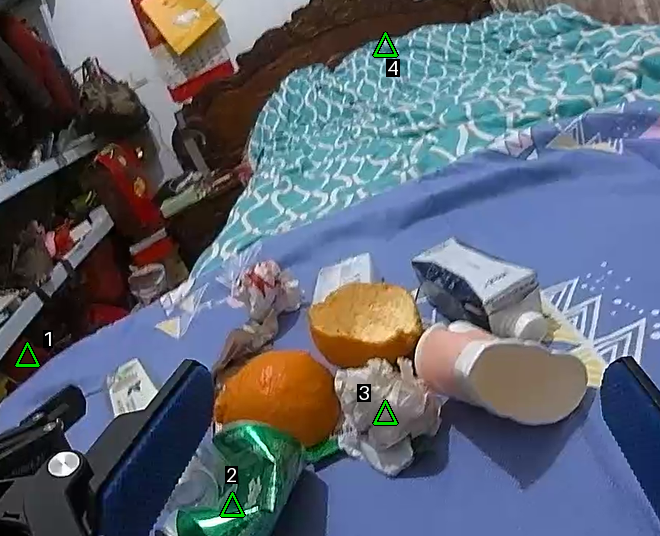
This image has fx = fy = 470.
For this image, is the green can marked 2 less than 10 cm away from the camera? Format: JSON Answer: {"value": false}
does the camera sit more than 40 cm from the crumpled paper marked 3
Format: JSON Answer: {"value": false}
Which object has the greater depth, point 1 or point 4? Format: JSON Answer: {"value": "point 4"}
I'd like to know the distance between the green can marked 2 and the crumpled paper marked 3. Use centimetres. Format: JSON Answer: {"value_cm": 10.0}
